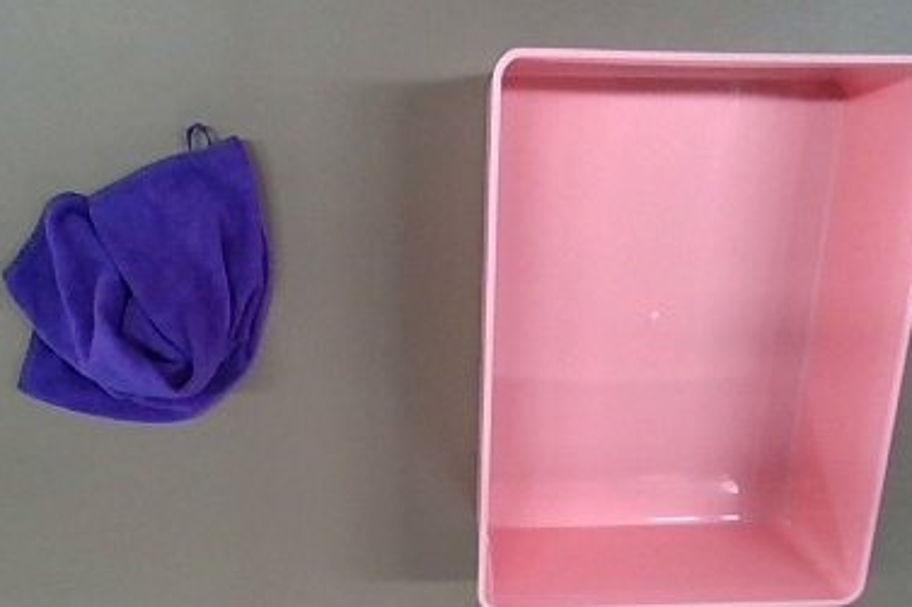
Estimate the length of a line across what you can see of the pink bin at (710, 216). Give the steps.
Real size ≈ 24.9 cm
Opposite edges: (486, 329), (907, 339)
Apparent size = sqrt((907 - 486)^2 + (339 - 329)^2) = 421 px
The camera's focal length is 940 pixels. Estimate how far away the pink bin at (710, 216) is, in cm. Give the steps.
Distance from the camera = focal length * real size / apparent size = 940 * 24.9 / 421 = 55.6 cm
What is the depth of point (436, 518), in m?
0.654
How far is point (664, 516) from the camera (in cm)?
66.1
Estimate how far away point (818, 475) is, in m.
0.624
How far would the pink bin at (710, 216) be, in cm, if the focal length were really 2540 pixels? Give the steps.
Distance from the camera = focal length * real size / apparent size = 2540 * 24.9 / 421 = 150.2 cm
